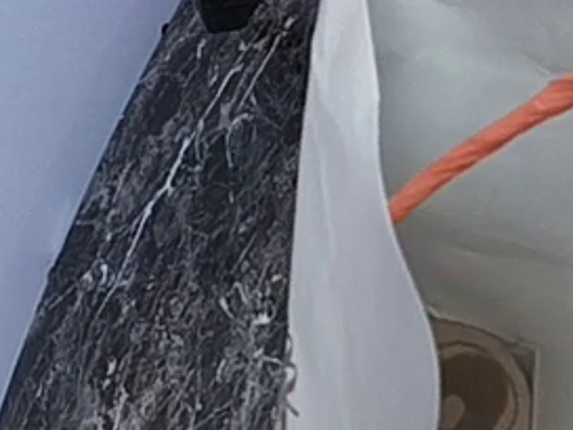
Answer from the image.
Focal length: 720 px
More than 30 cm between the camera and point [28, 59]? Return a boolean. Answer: True
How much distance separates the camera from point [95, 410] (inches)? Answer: 22.3 in.
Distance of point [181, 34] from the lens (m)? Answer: 0.791 m.
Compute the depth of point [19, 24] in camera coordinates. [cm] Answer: 72.7 cm.
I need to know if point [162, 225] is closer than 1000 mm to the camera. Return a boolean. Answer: True
